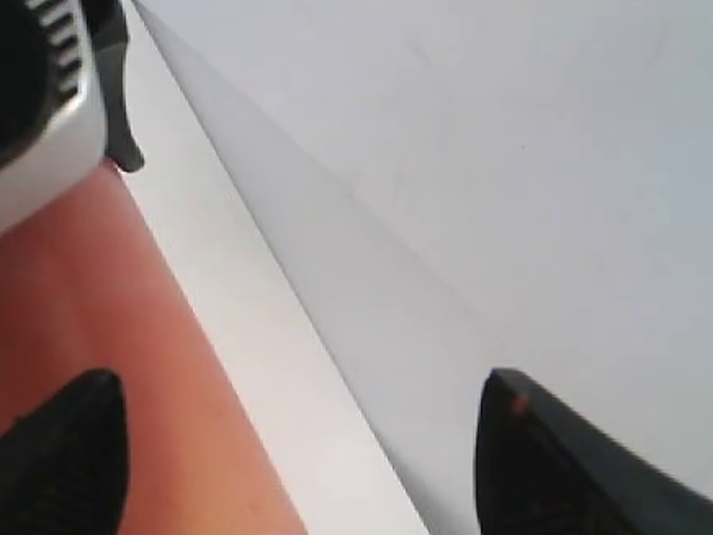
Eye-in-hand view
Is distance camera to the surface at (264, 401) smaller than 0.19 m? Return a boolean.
False
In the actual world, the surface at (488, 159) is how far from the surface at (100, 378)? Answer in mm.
Around 353 mm
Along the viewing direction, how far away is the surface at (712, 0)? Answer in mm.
Around 363 mm
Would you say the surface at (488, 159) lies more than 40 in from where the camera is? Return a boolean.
False
